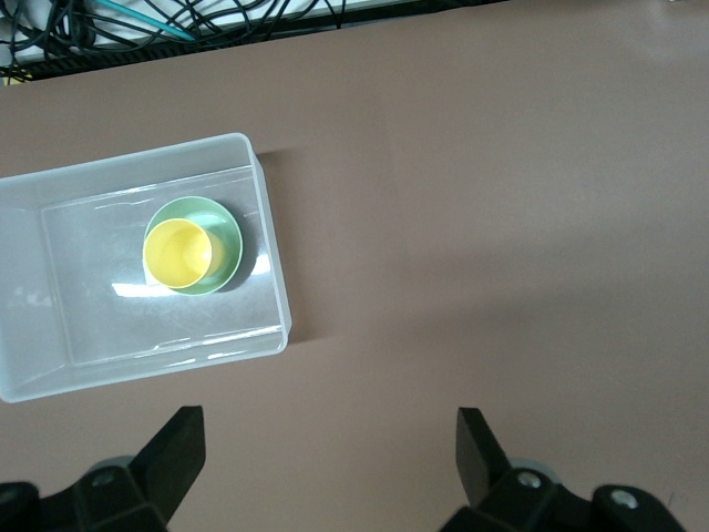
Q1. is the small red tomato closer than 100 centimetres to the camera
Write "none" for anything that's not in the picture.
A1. none

Q2. depth of the spot at [460, 466]
Measure in centimetres.
A2. Depth: 14.8 centimetres.

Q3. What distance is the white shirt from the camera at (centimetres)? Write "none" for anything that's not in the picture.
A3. none

